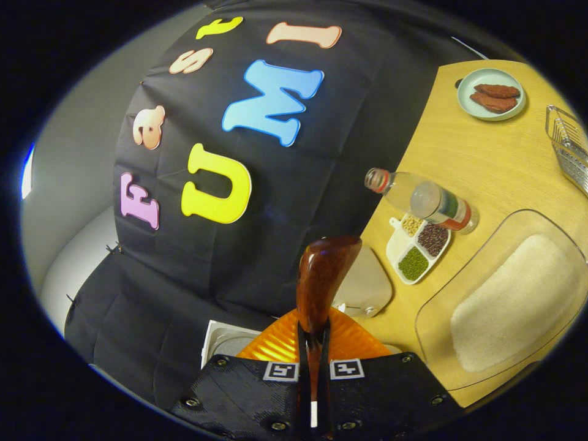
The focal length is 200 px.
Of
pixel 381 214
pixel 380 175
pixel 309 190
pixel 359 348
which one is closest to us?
pixel 359 348

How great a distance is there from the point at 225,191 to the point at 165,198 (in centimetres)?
32.8

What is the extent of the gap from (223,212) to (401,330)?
2.453 ft

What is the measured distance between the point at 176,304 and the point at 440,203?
1334mm

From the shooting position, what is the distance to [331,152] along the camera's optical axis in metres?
0.615

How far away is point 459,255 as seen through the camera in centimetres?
26.1

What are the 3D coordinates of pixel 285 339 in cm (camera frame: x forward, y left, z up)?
(9.1, 0.7, -7.5)

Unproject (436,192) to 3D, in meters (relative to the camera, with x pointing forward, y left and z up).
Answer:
(0.222, -0.200, 0.046)

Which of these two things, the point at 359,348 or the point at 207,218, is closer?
the point at 359,348

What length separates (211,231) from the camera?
810 millimetres

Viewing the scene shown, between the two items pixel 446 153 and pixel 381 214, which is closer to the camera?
pixel 446 153

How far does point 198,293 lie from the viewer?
3.062 ft

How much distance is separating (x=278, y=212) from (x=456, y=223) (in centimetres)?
60.5

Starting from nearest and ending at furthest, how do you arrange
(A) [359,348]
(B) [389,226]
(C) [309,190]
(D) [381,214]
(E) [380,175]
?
(A) [359,348], (E) [380,175], (B) [389,226], (D) [381,214], (C) [309,190]

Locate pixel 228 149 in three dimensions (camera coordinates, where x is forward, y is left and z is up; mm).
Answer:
(650, 246, 293)

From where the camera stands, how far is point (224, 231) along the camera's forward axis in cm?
80.4

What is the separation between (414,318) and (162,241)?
110.2 cm

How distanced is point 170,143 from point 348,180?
2.478ft

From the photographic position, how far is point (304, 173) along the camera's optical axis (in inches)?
26.18

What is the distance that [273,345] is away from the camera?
85mm

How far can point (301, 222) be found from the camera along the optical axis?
758mm

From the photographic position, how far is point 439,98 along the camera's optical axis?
359mm

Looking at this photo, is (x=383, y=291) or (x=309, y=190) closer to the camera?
(x=383, y=291)
